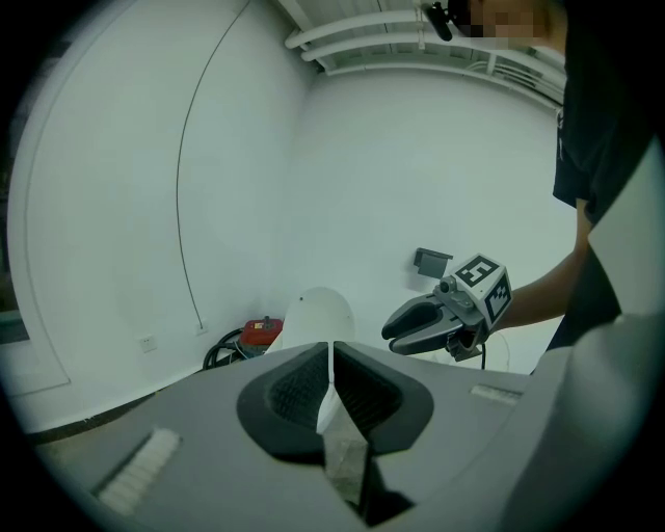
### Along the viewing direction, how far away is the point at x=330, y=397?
0.537 metres.

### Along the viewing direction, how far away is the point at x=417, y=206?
0.798 metres.

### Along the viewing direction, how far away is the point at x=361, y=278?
0.965 metres.

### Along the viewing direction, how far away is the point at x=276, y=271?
1.210 metres.

